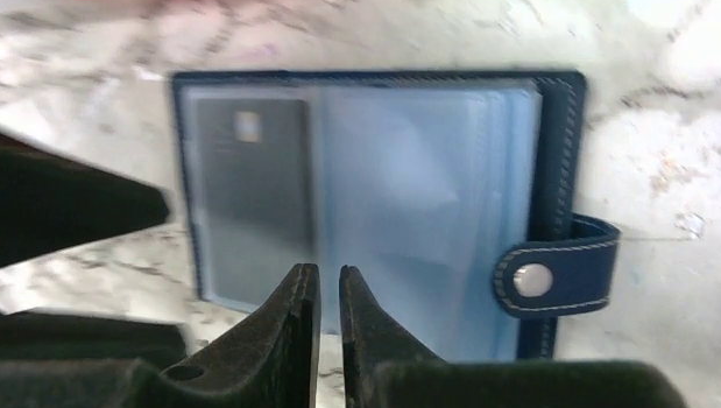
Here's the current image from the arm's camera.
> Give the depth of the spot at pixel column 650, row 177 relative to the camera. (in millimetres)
About 145 mm.
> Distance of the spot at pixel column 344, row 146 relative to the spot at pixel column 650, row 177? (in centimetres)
About 9.2 cm.
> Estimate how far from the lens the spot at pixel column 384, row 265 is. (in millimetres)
About 170 mm.
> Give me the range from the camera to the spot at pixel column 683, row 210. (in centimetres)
About 14.3 cm.
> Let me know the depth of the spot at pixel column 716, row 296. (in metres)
About 0.145 m.
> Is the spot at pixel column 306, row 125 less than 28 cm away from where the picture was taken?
Yes.
